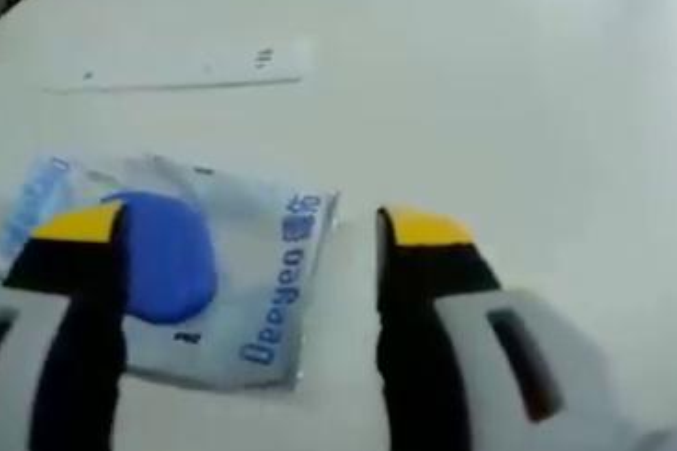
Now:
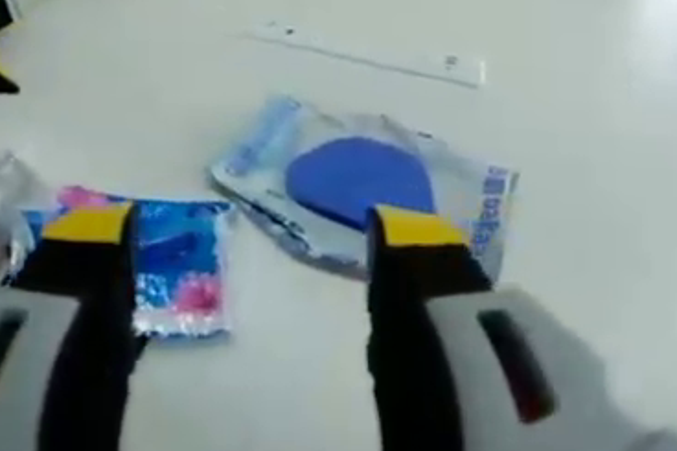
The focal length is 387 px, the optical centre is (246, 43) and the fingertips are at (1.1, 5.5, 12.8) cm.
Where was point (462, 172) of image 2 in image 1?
[255, 214]
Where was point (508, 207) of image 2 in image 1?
[317, 257]
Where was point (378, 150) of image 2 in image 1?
[148, 205]
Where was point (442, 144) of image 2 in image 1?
[227, 180]
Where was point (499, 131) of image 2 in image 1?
[320, 132]
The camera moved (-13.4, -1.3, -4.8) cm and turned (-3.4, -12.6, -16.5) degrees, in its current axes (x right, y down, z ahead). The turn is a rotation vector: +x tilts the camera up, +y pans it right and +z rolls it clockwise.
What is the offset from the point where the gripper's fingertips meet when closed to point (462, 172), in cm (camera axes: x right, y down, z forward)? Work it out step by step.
Same point in image 1: (255, 214)
Lens distortion: too large to triangulate
Depth ≈ 23.3 cm
Right of the camera ≈ 15.4 cm
Down from the camera ≈ 9.2 cm
Offset = (right, down, depth) - fingertips = (15.4, 9.2, 23.3) - (1.1, 5.5, 12.8) = (14.3, 3.7, 10.5) cm
If I closed now, would that point be between the fingertips? no
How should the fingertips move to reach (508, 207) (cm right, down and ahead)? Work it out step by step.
Same point in image 1: (317, 257)
Lens distortion: too large to triangulate
Depth ≈ 19.1 cm
Right of the camera ≈ 16.9 cm
Down from the camera ≈ 10.6 cm
Offset = (right, down, depth) - fingertips = (16.9, 10.6, 19.1) - (1.1, 5.5, 12.8) = (15.8, 5.1, 6.3) cm
If I closed now, would that point be between the fingertips? no
